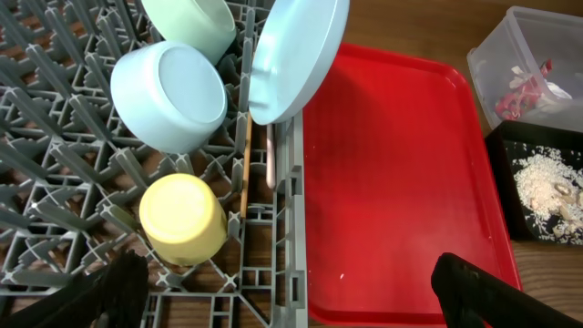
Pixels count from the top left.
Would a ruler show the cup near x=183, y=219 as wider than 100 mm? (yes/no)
no
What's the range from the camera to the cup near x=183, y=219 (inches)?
about 8.9 in
